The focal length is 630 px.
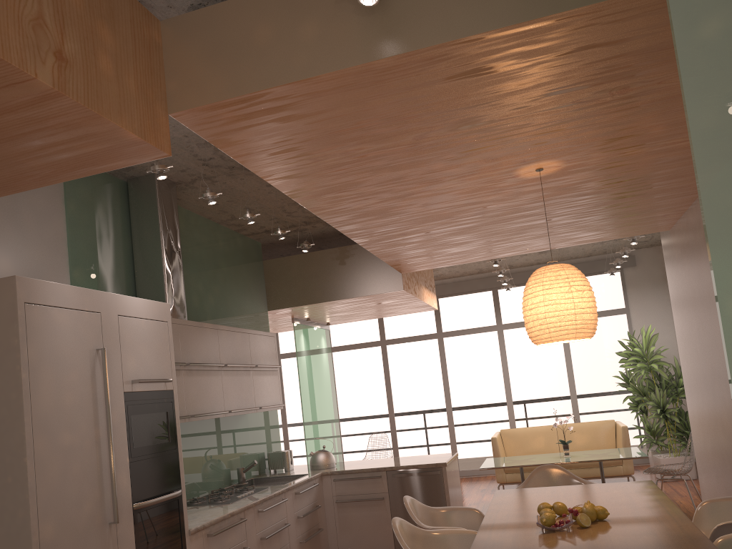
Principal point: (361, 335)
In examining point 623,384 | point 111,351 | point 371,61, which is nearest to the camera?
point 371,61

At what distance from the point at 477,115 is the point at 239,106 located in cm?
108

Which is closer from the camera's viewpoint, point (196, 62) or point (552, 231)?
point (196, 62)

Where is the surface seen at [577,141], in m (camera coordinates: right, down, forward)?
(1.14, -1.03, 3.34)

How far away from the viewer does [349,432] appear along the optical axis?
11272 mm

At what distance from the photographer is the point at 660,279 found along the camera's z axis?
32.7 feet

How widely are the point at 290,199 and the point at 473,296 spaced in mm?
5723

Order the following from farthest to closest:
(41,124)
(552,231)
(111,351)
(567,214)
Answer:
(552,231), (567,214), (111,351), (41,124)

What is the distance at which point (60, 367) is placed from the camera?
296 cm

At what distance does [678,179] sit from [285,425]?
8607 mm

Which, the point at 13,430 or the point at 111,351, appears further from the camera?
the point at 111,351

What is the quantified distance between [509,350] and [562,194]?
21.2 ft

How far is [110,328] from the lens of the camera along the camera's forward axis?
11.0 ft

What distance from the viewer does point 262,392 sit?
18.9 ft

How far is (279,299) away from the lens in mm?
7004

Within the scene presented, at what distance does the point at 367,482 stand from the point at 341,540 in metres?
0.61

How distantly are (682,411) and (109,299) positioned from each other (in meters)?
7.88

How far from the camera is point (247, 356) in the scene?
556 cm

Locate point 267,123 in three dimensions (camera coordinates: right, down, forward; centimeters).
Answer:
(-40, -92, 272)

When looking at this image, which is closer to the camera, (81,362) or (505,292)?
(81,362)

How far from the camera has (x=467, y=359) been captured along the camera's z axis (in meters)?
10.8

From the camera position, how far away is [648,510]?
11.0 feet

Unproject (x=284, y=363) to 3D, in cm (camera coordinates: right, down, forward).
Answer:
(-143, 51, 1171)
